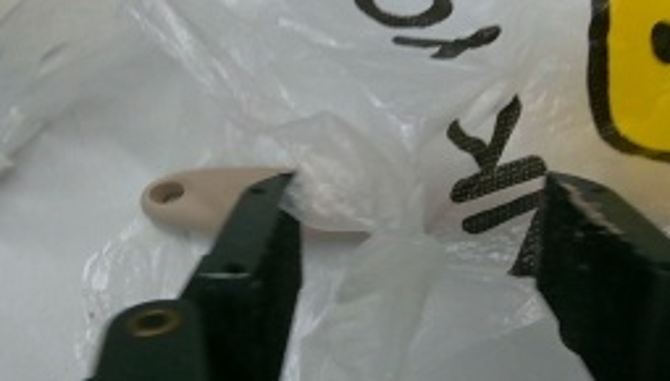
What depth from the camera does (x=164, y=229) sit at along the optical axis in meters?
0.193

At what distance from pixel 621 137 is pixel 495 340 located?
0.073 m

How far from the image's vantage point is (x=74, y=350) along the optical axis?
0.593 ft

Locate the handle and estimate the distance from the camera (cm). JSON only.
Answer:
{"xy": [193, 203], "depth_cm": 18.2}

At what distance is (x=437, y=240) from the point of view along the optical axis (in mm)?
166

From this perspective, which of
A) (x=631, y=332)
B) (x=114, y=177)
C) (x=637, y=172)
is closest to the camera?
(x=631, y=332)

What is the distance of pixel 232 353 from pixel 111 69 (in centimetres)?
18.9

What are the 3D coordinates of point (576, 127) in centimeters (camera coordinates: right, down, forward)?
(7.5, -1.9, 17.1)

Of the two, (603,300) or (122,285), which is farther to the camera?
(122,285)

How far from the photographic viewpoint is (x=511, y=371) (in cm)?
15.2

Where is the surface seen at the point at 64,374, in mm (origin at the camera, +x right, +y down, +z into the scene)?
(-81, 55, 178)

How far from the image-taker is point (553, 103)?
0.575 ft

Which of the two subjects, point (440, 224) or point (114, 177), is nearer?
point (440, 224)

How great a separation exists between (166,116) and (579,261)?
0.168 m

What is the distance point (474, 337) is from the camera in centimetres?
15.7

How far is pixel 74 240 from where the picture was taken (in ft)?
0.650

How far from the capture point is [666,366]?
0.221 ft

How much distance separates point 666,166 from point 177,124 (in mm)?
164
